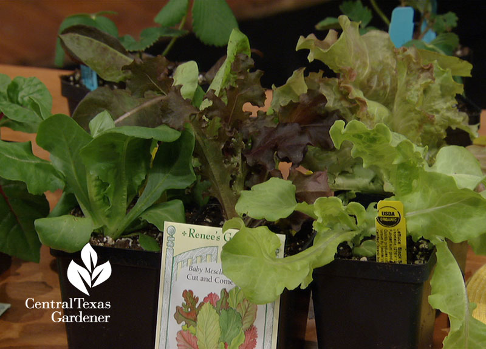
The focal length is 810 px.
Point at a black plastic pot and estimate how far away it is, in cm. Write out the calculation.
Position in the image: (472, 120)
Endpoints: (456, 145), (471, 100)
Size in pixels = √((471 - 456)² + (145 - 100)²) = 47 px
Actual size ≈ 4.2 cm
Distance from the camera = focal length · actual size / size in pixels = 810 · 4.2 / 47 = 72.4 cm
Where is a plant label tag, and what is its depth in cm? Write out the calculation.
Position in the image: (390, 233)
Endpoints: (390, 201), (392, 262)
Size in pixels = √((392 - 390)² + (262 - 201)²) = 61 px
Actual size ≈ 3.7 cm
Distance from the camera = focal length · actual size / size in pixels = 810 · 3.7 / 61 = 49.1 cm
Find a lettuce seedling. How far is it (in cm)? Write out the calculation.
Position in the image: (206, 117)
Endpoints: (98, 88), (317, 179)
Size in pixels = √((317 - 98)² + (179 - 88)²) = 237 px
Actual size ≈ 15.8 cm
Distance from the camera = focal length · actual size / size in pixels = 810 · 15.8 / 237 = 54.0 cm
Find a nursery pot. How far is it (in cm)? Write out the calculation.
Position in the image: (72, 92)
Endpoints: (66, 75), (77, 106)
Size in pixels = √((77 - 66)² + (106 - 75)²) = 33 px
Actual size ≈ 3.2 cm
Distance from the camera = focal length · actual size / size in pixels = 810 · 3.2 / 33 = 78.5 cm
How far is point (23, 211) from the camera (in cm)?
59.2
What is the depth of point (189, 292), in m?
0.521
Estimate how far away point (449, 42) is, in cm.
85.6
